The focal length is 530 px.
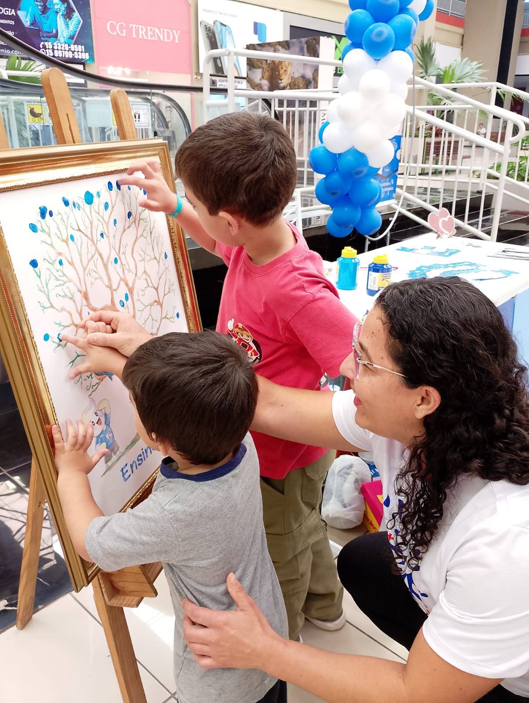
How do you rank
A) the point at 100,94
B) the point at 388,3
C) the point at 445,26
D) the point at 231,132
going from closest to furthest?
the point at 231,132 → the point at 388,3 → the point at 100,94 → the point at 445,26

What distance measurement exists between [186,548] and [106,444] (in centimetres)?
32

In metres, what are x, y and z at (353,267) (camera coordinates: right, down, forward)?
(0.36, -0.34, 2.15)

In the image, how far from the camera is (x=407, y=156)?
6.28 meters

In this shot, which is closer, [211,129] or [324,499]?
[211,129]

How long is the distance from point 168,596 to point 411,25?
9.83ft

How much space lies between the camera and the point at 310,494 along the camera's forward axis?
1.34m

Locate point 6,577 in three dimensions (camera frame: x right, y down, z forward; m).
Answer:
(-0.87, 0.77, 1.81)

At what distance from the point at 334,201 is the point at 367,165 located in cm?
30

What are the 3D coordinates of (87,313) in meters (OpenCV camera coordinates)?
(-0.35, -0.07, 1.05)

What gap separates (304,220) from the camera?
4328mm

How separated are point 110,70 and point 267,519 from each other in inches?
300

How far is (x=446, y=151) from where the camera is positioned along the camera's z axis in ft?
16.3

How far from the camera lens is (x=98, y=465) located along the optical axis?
1.04 m

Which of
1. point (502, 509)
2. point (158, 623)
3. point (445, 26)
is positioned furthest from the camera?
point (445, 26)

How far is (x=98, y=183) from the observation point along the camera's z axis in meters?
1.09

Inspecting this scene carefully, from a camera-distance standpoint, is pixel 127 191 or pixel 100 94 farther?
pixel 100 94

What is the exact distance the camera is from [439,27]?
12.0 meters

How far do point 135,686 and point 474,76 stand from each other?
11.1m

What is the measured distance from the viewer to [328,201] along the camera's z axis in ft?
10.7

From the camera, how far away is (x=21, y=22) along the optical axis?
6.28 metres

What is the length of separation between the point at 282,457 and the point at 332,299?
0.40 m

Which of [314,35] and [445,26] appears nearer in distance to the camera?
[314,35]
